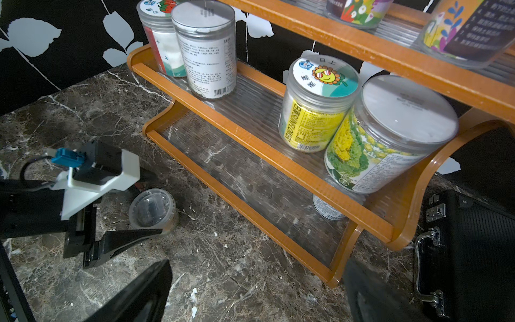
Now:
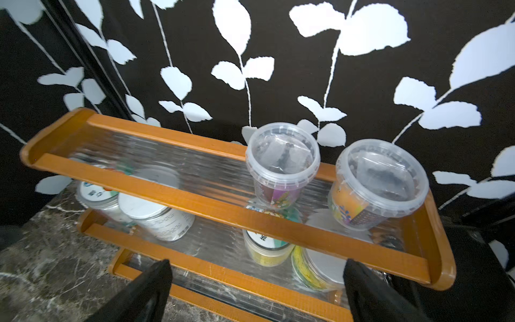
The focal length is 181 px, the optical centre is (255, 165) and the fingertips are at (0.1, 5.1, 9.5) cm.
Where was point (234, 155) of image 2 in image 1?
out of view
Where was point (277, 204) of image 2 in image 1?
[353, 11]
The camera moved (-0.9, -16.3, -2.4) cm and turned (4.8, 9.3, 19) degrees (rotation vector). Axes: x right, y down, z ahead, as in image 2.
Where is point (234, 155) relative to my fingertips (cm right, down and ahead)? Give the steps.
In image 1: out of view, so can't triangulate
Depth by eye ≈ 24.6 cm
Right of the camera ≈ -2.8 cm
Down from the camera ≈ -1.2 cm
Offset = (right, down, depth) - fingertips = (-2.8, -1.2, 24.6) - (0.1, 5.1, 9.5) = (-2.9, -6.3, 15.1) cm
Between the fingers? no
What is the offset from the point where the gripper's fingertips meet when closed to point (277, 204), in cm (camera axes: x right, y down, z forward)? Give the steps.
In image 1: (353, 11)
Lens distortion: small
With the camera's turn undone = (353, 11) rotated by (-4.8, -9.3, -19) degrees = (268, 26)
Parallax in y = 26 - 204 = -178 px
Pixels from centre = 26 - 165 = -139 px
Depth = (focal length · move down - pixels from centre · move ahead) / parallax = (181 · (-16.3) - (-139) · (-2.4)) / (-178) = (-2950.3 - 333.6) / (-178) = -3283.9 / (-178) = 18.4 cm
Right of the camera ≈ 2.3 cm
Down from the camera ≈ 3.8 cm
Offset = (right, down, depth) - fingertips = (2.3, 3.8, 18.4) - (0.1, 5.1, 9.5) = (2.2, -1.3, 8.9) cm
Between the fingers? no
